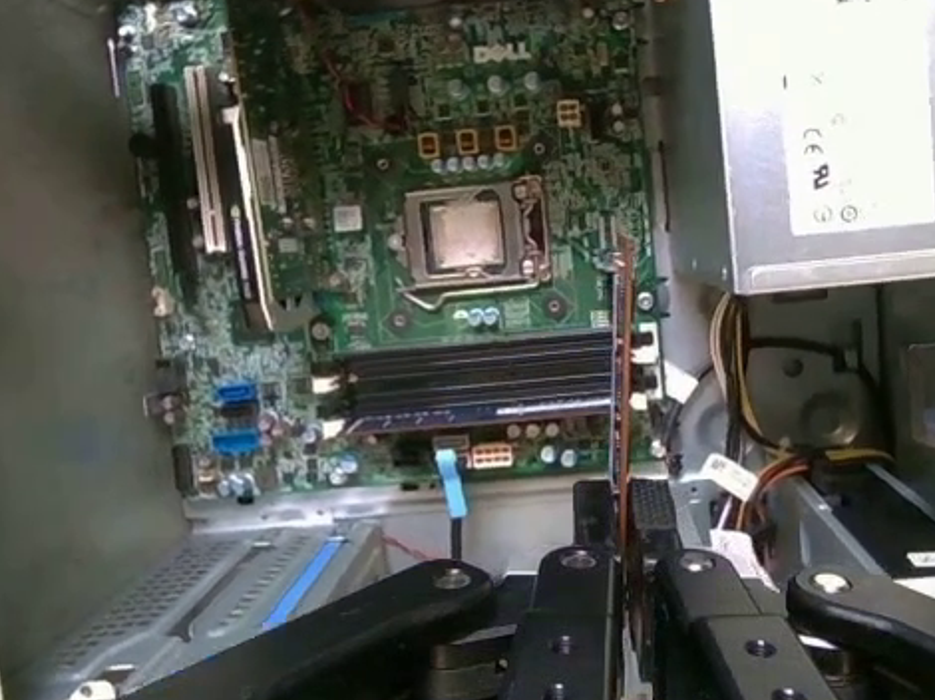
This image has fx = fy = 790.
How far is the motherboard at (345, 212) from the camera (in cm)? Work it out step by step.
True size: about 24.4 cm
Edges: (147, 227), (651, 190)
Size in pixels = sqrt((651 - 147)^2 + (227 - 190)^2) = 505 px
Distance = focal length * true size / size in pixels = 790 * 24.4 / 505 = 38.2 cm
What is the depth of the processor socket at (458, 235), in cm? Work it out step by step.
True size: about 6.6 cm
Edges: (407, 239), (546, 229)
Size in pixels = sqrt((546 - 407)^2 + (239 - 229)^2) = 139 px
Distance = focal length * true size / size in pixels = 790 * 6.6 / 139 = 37.5 cm
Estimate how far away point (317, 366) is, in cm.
36.6
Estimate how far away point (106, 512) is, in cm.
33.3
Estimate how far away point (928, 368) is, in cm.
23.6
